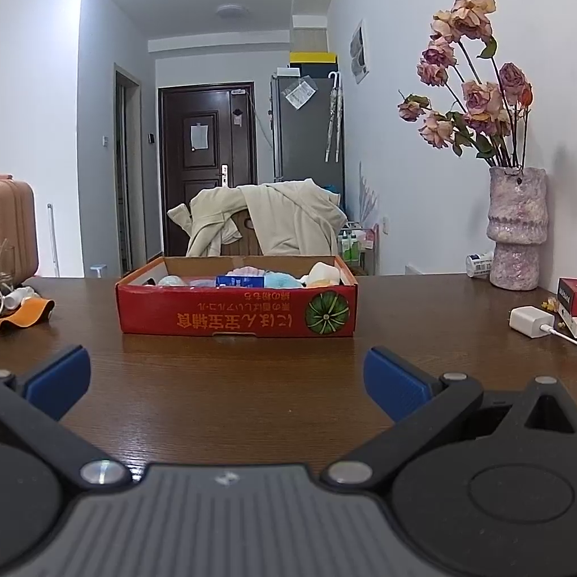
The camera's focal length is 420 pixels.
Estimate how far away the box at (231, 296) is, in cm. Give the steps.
Actual size ≈ 32.2 cm
Opposite edges: (116, 296), (356, 296)
Size in the image = 356 - 116 = 240 px
Distance from the camera = focal length * actual size / size in the image = 420 * 32.2 / 240 = 56.4 cm
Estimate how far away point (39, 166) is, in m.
2.94
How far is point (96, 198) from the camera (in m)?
3.31
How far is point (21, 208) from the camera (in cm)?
81.9
